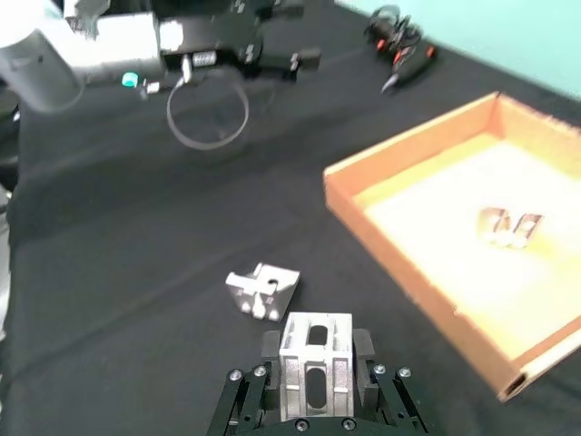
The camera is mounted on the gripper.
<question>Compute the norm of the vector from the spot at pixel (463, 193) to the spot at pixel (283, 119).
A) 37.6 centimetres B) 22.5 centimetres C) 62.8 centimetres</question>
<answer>B</answer>
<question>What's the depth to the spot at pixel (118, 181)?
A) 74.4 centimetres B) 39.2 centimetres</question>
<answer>B</answer>
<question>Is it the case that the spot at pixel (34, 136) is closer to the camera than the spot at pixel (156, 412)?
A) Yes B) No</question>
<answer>B</answer>
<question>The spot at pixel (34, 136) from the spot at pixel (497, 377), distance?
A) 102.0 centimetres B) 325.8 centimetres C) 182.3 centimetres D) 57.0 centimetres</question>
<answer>D</answer>
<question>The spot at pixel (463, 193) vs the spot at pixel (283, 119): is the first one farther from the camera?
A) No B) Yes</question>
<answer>A</answer>
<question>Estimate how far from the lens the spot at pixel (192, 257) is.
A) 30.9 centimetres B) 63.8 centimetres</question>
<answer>A</answer>
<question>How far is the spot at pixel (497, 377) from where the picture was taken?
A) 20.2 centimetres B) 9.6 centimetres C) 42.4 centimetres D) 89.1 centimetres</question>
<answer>A</answer>
